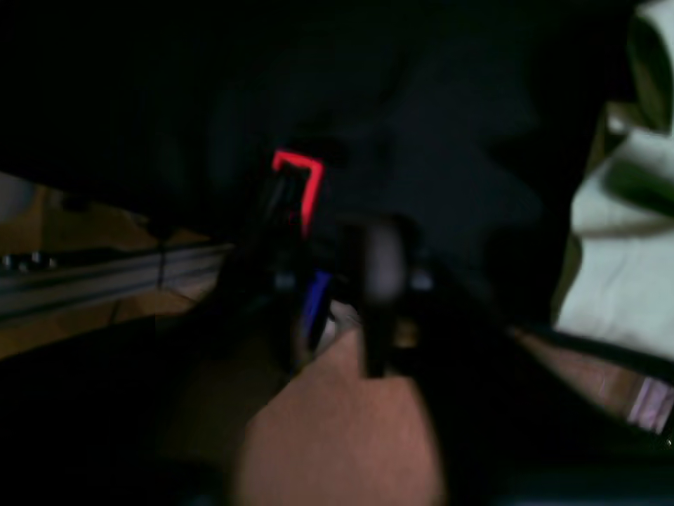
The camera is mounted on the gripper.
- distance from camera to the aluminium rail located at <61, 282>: 473 millimetres.
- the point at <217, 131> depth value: 264 millimetres.
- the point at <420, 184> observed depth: 206 millimetres.
